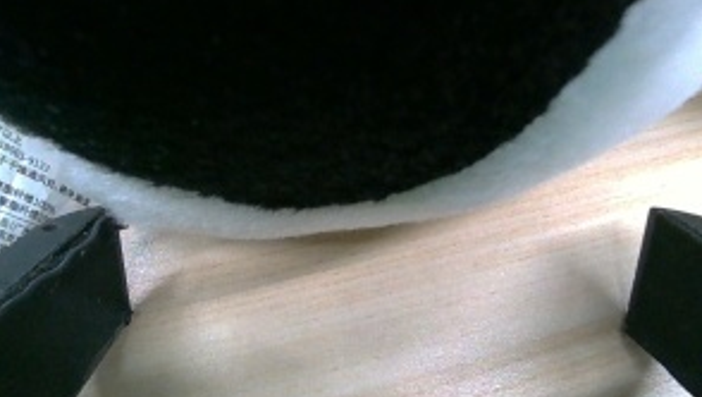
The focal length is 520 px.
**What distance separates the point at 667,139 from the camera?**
12.4 cm

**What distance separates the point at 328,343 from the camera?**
10.5 cm

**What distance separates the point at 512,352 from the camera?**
10.4 cm

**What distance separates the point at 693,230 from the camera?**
7.8 cm

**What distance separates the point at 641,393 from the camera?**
10.2 cm

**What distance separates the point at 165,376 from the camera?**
10.1 cm

